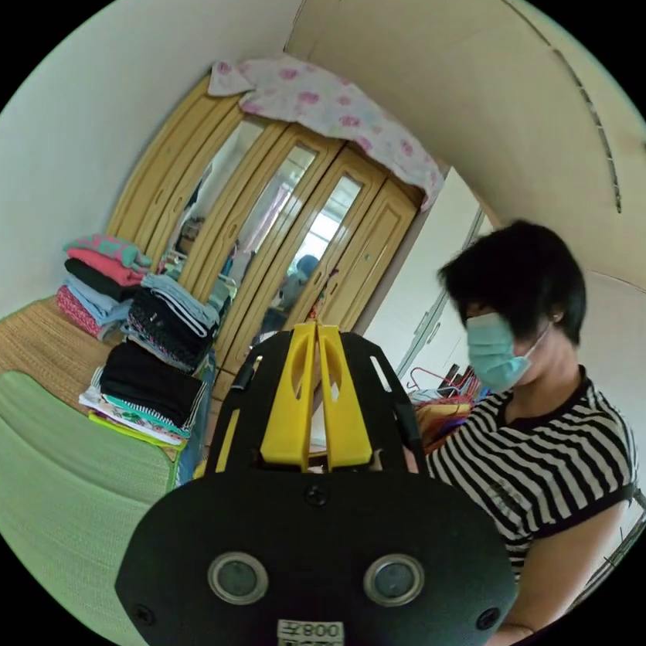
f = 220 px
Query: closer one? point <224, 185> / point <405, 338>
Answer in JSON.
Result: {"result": "point <224, 185>"}
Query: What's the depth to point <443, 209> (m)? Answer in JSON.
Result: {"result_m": 1.32}
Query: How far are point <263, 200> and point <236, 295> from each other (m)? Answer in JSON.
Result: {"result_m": 0.67}
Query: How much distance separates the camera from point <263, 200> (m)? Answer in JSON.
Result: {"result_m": 1.28}
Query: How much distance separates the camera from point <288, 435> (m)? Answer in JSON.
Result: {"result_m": 0.06}
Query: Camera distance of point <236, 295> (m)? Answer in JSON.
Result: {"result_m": 1.40}
